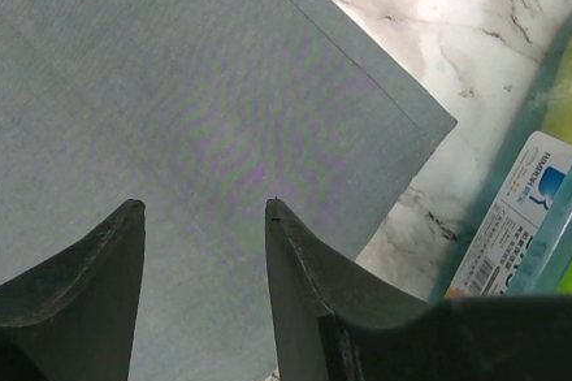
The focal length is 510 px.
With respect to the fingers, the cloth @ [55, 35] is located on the left.
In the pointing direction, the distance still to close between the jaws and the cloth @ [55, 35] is 9.8 cm.
